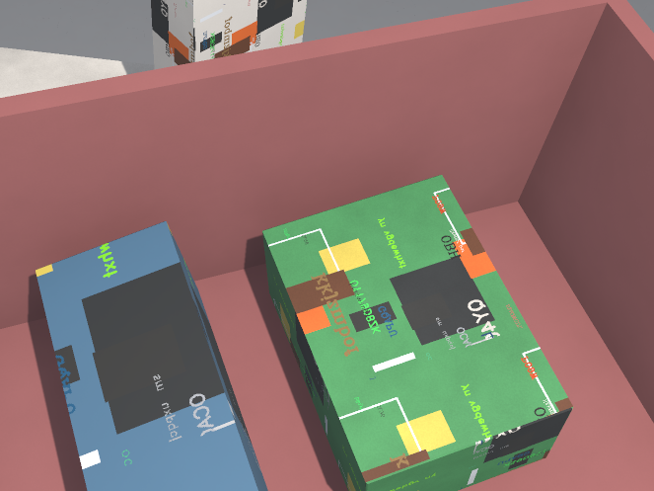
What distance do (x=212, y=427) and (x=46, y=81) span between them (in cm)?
33.7

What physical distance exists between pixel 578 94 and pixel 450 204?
3.93 inches

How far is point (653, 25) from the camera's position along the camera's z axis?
2226 millimetres

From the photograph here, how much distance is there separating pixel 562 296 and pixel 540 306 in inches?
0.69

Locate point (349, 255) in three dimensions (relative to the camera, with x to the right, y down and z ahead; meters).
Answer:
(0.012, 0.005, 0.493)

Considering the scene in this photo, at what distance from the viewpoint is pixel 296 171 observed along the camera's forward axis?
1.659ft

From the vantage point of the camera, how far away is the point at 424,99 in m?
0.496

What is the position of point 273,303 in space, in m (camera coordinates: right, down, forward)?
(-0.032, 0.035, 0.553)

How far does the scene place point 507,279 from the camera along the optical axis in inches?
22.97

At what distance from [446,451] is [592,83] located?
8.75 inches

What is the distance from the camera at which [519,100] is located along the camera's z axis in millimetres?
529

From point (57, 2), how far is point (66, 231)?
5.675ft

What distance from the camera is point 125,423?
416 millimetres

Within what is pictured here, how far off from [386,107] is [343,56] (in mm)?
52

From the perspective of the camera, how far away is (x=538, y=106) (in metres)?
0.540

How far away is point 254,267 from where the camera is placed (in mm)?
567

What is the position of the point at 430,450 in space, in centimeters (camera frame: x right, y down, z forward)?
(4.8, 9.6, 43.3)

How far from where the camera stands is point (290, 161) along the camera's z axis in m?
0.497
